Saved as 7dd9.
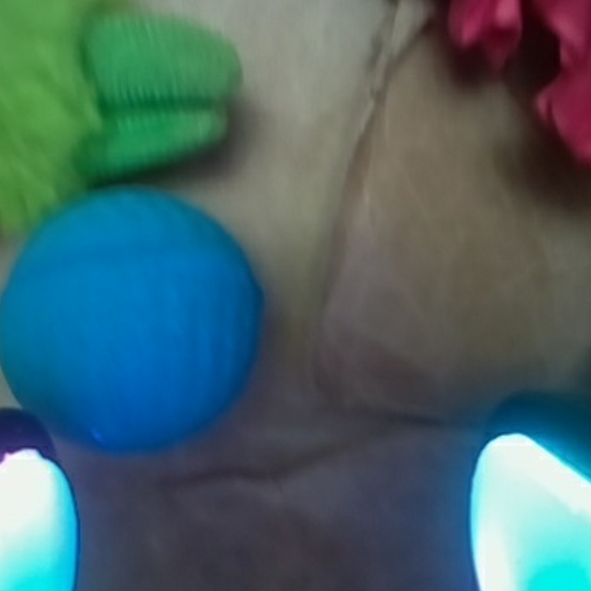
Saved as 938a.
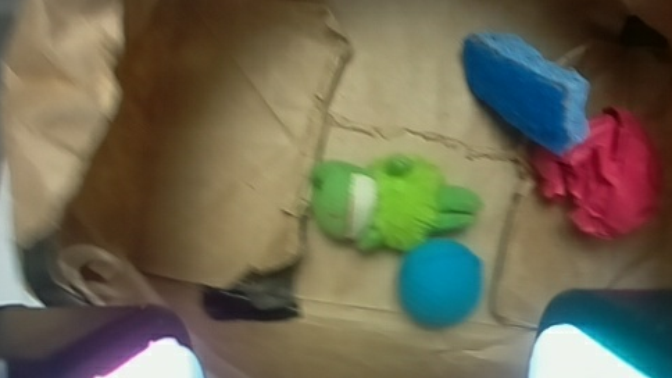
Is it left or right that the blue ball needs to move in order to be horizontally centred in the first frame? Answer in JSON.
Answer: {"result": "right"}
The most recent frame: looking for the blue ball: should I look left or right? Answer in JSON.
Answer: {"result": "right"}
